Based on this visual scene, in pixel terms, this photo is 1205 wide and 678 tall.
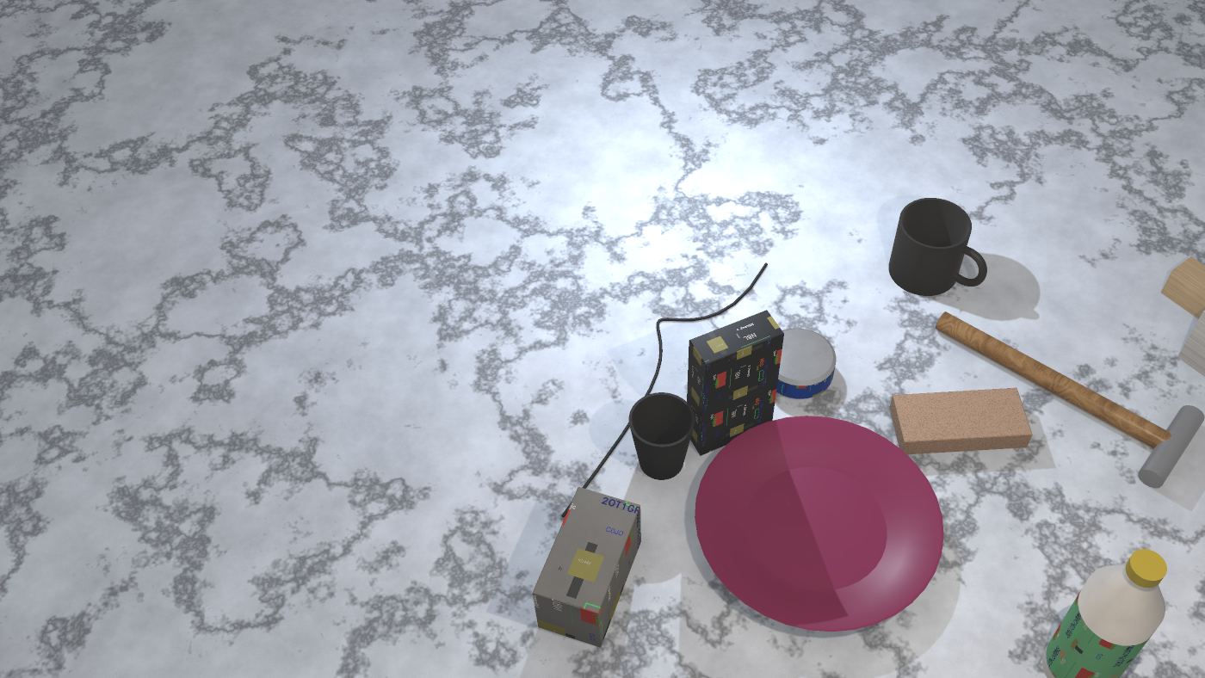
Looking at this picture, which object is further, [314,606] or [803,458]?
[803,458]

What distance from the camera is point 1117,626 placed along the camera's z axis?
3.402 feet

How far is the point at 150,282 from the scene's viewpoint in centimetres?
154.0

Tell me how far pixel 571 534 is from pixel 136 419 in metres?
0.569

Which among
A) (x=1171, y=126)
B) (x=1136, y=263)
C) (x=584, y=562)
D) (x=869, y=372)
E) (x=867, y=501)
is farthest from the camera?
(x=1171, y=126)

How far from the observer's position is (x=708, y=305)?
4.866 ft

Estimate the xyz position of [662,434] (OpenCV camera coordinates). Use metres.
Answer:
(0.068, 0.108, 1.342)

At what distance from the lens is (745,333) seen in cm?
123.4

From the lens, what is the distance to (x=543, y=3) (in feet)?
6.190

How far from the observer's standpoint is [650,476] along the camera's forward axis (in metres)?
1.327

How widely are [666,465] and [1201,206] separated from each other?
826 mm

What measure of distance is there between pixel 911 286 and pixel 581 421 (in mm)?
450

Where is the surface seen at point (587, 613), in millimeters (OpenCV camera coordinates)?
(-15, 266, 1150)

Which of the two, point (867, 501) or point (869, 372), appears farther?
point (869, 372)

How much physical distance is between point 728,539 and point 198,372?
675 millimetres

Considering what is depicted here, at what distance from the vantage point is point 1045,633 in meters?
1.198

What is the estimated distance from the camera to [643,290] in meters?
1.503
